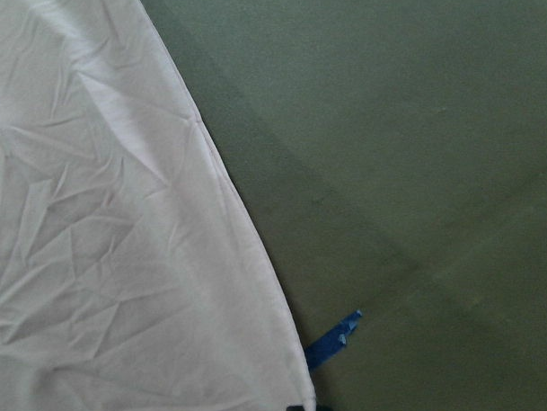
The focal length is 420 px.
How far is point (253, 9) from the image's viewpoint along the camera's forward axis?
8.73 inches

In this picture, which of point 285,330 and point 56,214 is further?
point 56,214

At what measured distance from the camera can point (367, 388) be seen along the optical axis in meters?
0.189

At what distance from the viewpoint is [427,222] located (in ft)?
0.635

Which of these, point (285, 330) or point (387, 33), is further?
point (387, 33)

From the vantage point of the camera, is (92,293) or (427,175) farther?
(92,293)

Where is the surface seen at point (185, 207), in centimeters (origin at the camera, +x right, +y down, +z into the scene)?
(-4.5, 0.1, 21.4)

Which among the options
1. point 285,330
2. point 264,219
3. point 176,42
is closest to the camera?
point 285,330

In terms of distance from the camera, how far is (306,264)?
200mm

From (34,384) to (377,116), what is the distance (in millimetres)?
223

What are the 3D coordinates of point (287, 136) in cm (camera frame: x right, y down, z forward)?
(0.7, -3.5, 21.0)

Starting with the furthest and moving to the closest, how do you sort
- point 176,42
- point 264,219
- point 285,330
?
point 176,42 > point 264,219 > point 285,330

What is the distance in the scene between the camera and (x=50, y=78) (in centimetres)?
23.6

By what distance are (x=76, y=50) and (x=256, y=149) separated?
0.397 ft

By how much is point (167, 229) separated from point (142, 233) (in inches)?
0.55

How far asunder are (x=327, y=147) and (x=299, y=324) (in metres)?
0.087

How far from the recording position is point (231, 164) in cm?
21.3

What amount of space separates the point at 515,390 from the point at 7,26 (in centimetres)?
32.9

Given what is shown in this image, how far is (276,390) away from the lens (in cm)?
18.4

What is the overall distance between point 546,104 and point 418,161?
0.063 metres

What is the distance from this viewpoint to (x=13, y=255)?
0.226 meters

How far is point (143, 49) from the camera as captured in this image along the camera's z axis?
0.751 ft

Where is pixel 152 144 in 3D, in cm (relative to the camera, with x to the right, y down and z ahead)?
(-6.4, -3.3, 22.1)
